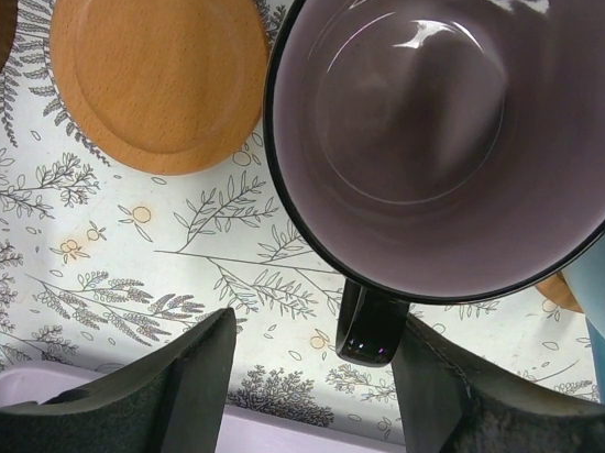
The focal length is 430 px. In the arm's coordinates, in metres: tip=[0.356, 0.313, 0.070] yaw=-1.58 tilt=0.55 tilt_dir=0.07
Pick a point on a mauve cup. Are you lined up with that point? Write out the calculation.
Mauve cup: at (459, 139)
Where the gripper would land: (318, 261)
Error right in the picture ≈ 0.056 m
Error up in the picture ≈ 0.059 m
Picture right, in the arm's axes = (cos(yaw), sin(yaw)) = (cos(-1.58), sin(-1.58)) = (-0.009, -1.000)
Picture up, in the arm's axes = (-sin(yaw), cos(yaw)) = (1.000, -0.009)
Move = error right × picture right + error up × picture up = 0.056 × (-0.009, -1.000) + 0.059 × (1.000, -0.009) = (0.058, -0.057) m
Target = tip + move = (0.356, 0.313) + (0.058, -0.057) = (0.414, 0.256) m
Distance to move = √(0.058² + (-0.057)²) = 0.081 m
Lined up (within 0.02 m)? 0.081 ≥ 0.02, so no
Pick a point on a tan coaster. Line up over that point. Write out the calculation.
Tan coaster: at (161, 75)
Where the gripper would land: (318, 261)
Error right in the picture ≈ -0.065 m
Error up in the picture ≈ 0.083 m
Picture right, in the arm's axes = (cos(yaw), sin(yaw)) = (cos(-1.58), sin(-1.58)) = (-0.009, -1.000)
Picture up, in the arm's axes = (-sin(yaw), cos(yaw)) = (1.000, -0.009)
Move = error right × picture right + error up × picture up = -0.065 × (-0.009, -1.000) + 0.083 × (1.000, -0.009) = (0.084, 0.064) m
Target = tip + move = (0.356, 0.313) + (0.084, 0.064) = (0.440, 0.377) m
Distance to move = √(0.084² + 0.064²) = 0.106 m
Already lined up (within 0.02 m)? 0.106 ≥ 0.02, so no
